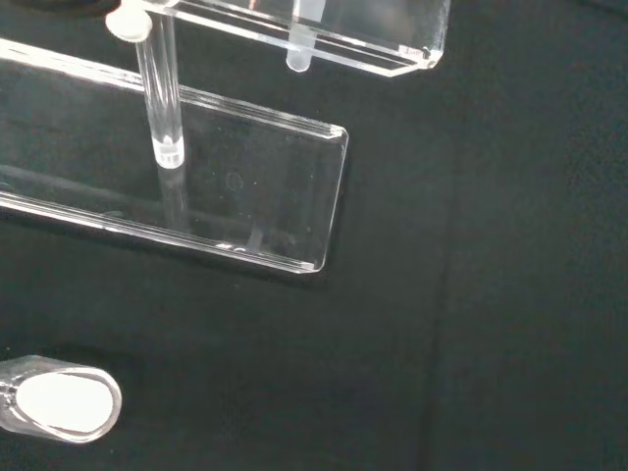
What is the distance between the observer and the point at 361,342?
331mm

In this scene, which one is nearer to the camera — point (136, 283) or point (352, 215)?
point (136, 283)

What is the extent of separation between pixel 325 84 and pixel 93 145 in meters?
0.146

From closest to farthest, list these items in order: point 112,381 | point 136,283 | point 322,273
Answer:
point 112,381 < point 136,283 < point 322,273

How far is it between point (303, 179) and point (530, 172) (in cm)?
15.0

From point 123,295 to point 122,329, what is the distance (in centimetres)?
1.8

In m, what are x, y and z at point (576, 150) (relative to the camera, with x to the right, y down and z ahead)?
(0.173, -0.057, 0.402)

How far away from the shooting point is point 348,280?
342mm

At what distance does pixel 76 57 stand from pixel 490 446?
0.324 metres

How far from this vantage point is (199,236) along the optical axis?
1.094 ft

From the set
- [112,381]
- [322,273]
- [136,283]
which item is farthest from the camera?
[322,273]

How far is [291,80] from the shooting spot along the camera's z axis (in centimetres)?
38.0

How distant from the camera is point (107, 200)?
331mm

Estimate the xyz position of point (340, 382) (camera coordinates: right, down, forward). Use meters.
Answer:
(0.013, 0.078, 0.322)

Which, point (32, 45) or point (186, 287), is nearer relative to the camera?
point (186, 287)

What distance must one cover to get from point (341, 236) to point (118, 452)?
0.163 metres

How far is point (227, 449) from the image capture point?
0.300 meters

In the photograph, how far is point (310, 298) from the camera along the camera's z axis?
0.334m

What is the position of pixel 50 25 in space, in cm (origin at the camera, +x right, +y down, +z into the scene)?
(-15.9, -12.7, 36.2)

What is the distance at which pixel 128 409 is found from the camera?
0.978 ft

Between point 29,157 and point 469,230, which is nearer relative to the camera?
point 29,157

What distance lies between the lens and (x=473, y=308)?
0.350m

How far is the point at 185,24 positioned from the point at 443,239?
210mm
